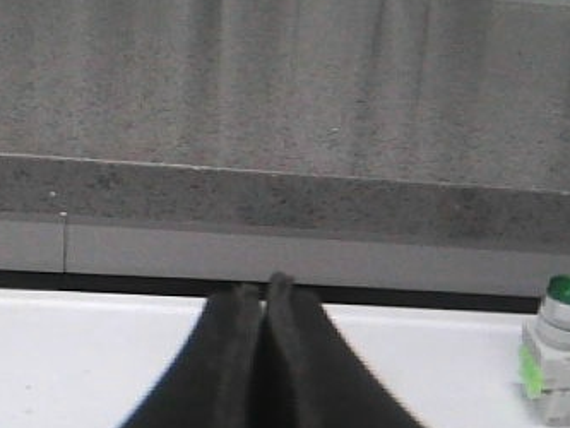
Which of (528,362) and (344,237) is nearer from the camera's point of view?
(528,362)

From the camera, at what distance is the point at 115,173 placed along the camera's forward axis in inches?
20.07

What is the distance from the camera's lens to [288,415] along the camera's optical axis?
0.09 meters

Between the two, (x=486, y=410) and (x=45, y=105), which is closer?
(x=486, y=410)

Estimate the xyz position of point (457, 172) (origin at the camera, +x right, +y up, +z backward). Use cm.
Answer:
(11.3, 2.8, -55.3)

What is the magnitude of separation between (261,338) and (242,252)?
44.5 centimetres

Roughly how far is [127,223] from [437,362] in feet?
0.70

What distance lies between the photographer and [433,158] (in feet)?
1.88

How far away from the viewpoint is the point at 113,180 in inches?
20.13

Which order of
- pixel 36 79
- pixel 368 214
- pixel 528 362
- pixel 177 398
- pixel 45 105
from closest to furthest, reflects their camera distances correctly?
pixel 177 398, pixel 528 362, pixel 368 214, pixel 45 105, pixel 36 79

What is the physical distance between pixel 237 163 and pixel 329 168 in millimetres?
60

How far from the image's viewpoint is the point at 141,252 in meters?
0.55

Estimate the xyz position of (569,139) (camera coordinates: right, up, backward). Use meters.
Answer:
(0.214, 0.057, -0.639)

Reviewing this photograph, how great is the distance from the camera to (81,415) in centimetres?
44.8

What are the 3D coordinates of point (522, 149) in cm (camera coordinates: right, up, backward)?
(17.1, 4.7, -60.9)

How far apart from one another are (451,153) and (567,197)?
0.08 metres

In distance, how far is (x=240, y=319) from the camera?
0.369 ft

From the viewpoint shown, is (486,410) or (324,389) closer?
(324,389)

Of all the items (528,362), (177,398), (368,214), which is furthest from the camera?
(368,214)

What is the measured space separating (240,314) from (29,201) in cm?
42.7

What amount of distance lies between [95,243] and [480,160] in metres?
0.27

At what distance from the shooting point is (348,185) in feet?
1.73

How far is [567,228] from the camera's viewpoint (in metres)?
0.55
